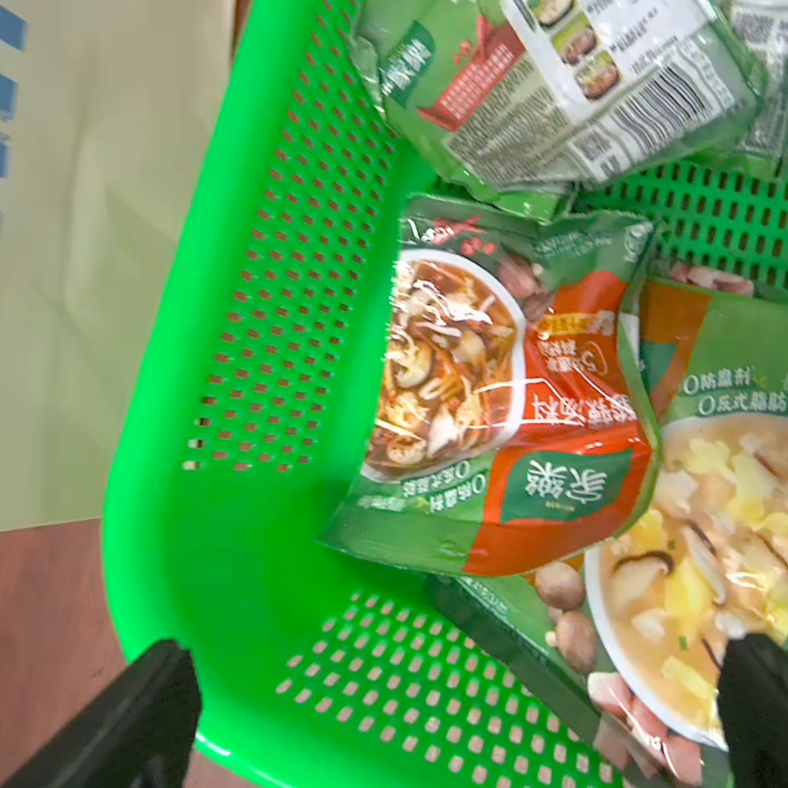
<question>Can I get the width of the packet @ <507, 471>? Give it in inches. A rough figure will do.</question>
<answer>4 in.</answer>
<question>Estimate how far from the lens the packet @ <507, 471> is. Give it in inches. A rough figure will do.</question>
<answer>9 in.</answer>
